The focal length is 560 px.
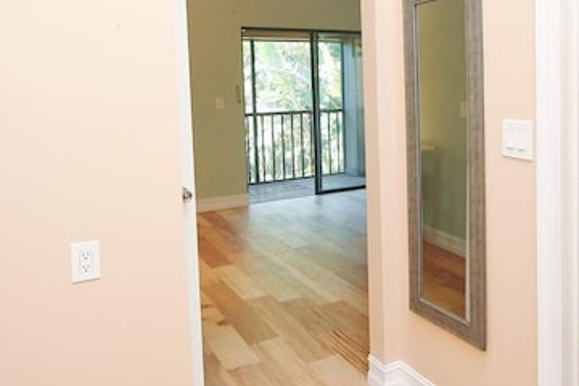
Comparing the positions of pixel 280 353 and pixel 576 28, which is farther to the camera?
pixel 280 353

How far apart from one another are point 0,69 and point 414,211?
5.09ft

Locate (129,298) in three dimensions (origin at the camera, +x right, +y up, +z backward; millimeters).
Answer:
(-529, -347, -1989)

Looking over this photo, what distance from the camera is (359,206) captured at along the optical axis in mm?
6133

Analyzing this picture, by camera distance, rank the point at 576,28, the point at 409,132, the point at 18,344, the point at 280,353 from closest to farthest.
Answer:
the point at 576,28
the point at 18,344
the point at 409,132
the point at 280,353

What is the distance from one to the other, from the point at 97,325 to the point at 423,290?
1.24 m

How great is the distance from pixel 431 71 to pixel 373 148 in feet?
1.38

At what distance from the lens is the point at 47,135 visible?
179cm

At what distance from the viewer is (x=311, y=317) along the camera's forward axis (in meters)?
3.37

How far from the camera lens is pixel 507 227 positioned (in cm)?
184

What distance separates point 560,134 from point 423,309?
3.28ft

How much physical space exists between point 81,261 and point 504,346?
1.44 meters

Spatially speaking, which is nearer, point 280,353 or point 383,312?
point 383,312

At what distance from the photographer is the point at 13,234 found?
1800mm

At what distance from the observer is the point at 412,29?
84.9 inches

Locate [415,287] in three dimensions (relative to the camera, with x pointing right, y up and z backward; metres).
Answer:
(0.53, -0.39, -2.36)

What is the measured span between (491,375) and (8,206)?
5.54 feet

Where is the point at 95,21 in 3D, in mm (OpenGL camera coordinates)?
(-605, 542, -1788)

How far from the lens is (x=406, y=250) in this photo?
2.40 m

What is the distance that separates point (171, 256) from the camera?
6.63 feet

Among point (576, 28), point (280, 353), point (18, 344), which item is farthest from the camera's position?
point (280, 353)

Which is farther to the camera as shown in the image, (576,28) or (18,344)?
(18,344)

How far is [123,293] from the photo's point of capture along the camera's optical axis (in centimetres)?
198
